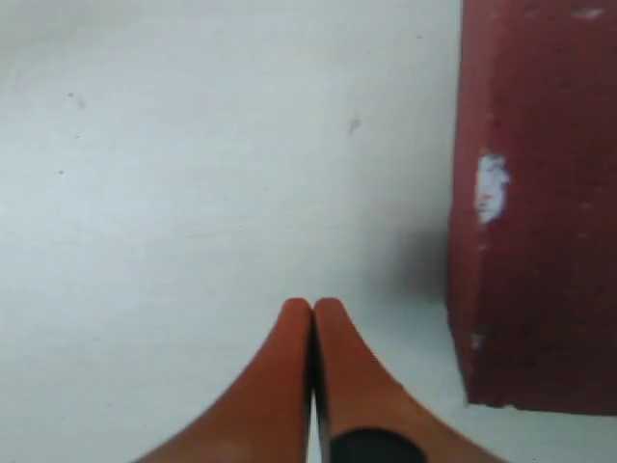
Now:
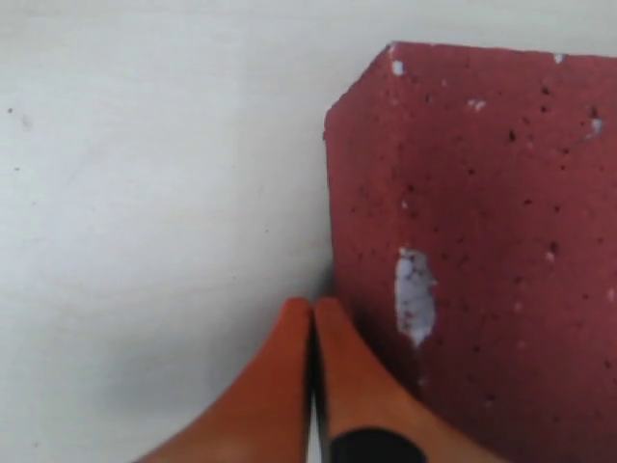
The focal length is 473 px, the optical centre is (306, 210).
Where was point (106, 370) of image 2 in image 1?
[142, 290]
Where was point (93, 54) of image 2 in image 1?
[127, 49]
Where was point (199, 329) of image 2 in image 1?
[211, 264]
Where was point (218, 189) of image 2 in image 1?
[224, 153]
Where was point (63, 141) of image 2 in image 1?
[107, 116]
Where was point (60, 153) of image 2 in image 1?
[105, 125]
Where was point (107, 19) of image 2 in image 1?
[136, 22]
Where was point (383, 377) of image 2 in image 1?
on the gripper
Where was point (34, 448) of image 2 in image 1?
[92, 343]
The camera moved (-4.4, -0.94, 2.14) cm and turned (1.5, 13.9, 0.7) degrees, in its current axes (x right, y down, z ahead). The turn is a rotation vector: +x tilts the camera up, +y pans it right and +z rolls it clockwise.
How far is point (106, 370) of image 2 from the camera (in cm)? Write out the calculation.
In image 1: (142, 290)
Lens distortion: small
With the camera's turn undone = (142, 290) rotated by (-1.5, -13.9, -0.7) degrees = (-2, 317)
Parallax in x = -2 - 106 = -108 px
Pixels from centre = -2 - 306 = -308 px
Depth = (focal length · move right - pixels from centre · move ahead) / parallax = (473 · (-4.4) - (-308) · 2.14) / (-108) = (-2081.2 - (-659.12)) / (-108) = -1422.08 / (-108) = 13.2 cm
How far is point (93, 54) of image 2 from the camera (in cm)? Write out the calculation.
In image 1: (127, 49)
Lens distortion: small
With the camera's turn undone = (127, 49) rotated by (-1.5, -13.9, -0.7) degrees = (-20, 45)
Parallax in x = -20 - 93 = -113 px
Pixels from centre = -20 - 306 = -326 px
Depth = (focal length · move right - pixels from centre · move ahead) / parallax = (473 · (-4.4) - (-326) · 2.14) / (-113) = (-2081.2 - (-697.64)) / (-113) = -1383.56 / (-113) = 12.2 cm
